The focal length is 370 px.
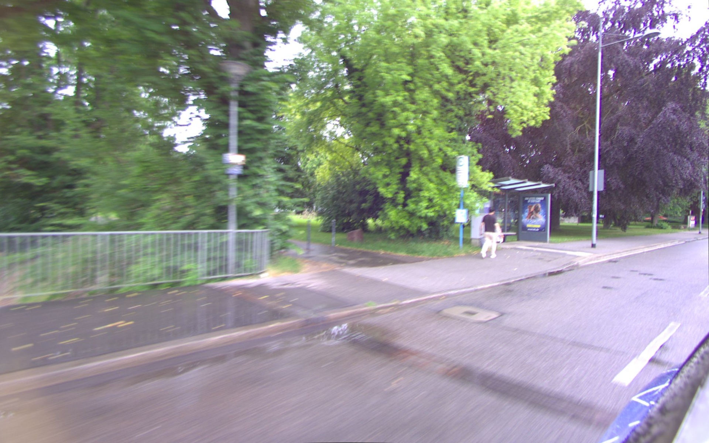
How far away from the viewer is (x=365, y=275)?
836cm

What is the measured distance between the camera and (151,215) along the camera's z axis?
849 cm

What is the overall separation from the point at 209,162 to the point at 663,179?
24.6 meters

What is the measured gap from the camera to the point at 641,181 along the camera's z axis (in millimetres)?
23547

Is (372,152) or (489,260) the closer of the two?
(489,260)

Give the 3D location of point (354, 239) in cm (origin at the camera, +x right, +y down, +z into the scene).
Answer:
(20, 90, 1540)

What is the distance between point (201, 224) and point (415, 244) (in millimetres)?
8118

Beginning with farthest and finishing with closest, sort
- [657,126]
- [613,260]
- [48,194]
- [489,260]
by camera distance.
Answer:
[657,126] → [48,194] → [613,260] → [489,260]

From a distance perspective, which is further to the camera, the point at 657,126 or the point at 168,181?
the point at 657,126

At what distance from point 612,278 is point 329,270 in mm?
7008

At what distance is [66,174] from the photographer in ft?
58.2

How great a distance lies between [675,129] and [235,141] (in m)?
24.5

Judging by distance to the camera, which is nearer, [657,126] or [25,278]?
[25,278]

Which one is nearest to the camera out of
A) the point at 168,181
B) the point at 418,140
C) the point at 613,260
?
the point at 168,181

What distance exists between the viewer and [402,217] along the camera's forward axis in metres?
14.2

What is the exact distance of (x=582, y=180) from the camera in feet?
69.9

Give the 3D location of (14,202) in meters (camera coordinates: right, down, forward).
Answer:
(-18.80, -0.79, 20.54)

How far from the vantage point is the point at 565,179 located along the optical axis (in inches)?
807

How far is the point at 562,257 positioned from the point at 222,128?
11.3 meters

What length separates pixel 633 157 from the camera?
2126 centimetres

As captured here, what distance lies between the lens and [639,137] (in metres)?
20.9

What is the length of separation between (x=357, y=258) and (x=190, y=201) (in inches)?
207

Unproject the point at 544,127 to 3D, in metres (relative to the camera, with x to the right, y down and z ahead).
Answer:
(12.72, -5.65, 23.93)
